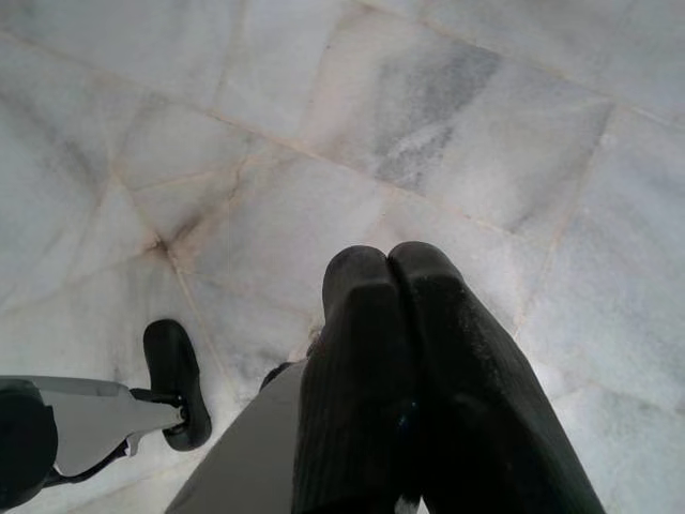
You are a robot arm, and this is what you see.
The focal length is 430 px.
Prompt: Depth to pixel (595, 357), please. [cm]
Response: ~61.5 cm.

Prompt: If you stretched a string from pixel (187, 46) straight to pixel (218, 137), how long would it be (cm)?
Response: ~14.9 cm.

Prompt: From where this photo was taken, how far away is pixel (187, 46) (cm)?
Response: ~65.3 cm.

Prompt: What's the distance from my viewpoint to pixel (218, 137) (cm)?
Response: ~64.5 cm.

